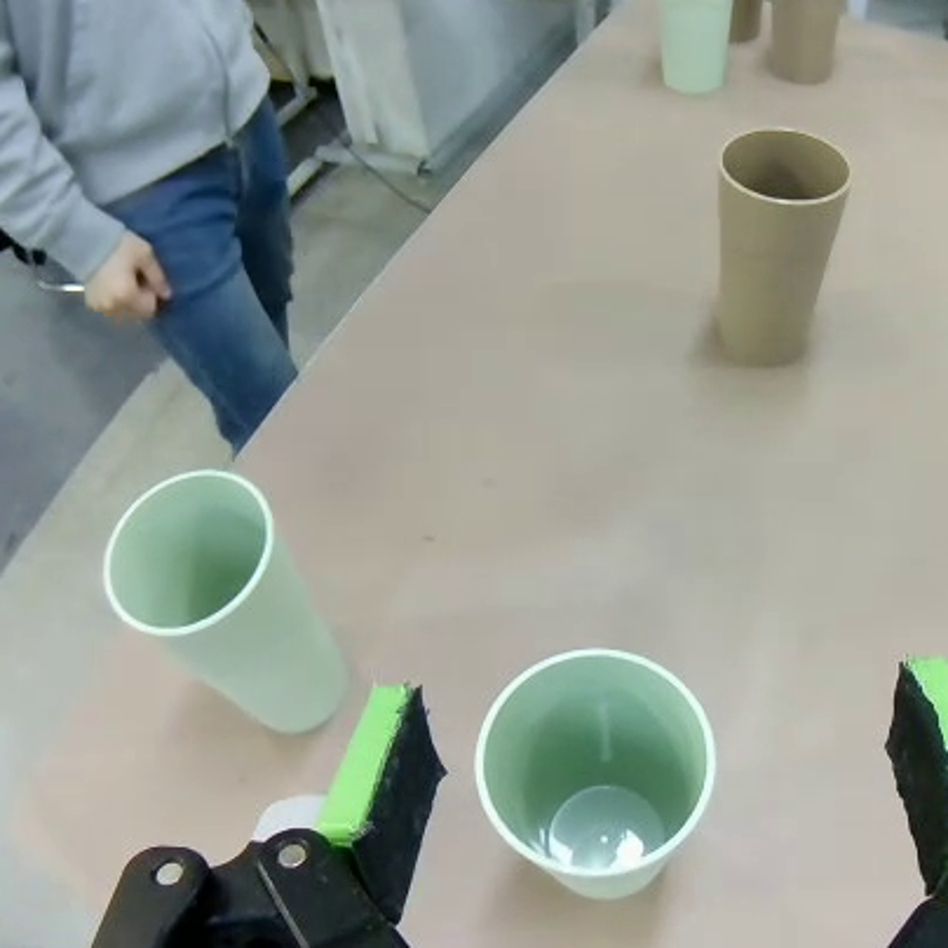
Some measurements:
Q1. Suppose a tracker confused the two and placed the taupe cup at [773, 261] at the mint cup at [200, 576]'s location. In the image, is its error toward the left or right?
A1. Left

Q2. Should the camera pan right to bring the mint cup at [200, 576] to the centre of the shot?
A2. No

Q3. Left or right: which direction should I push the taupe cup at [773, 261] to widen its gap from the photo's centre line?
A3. Right

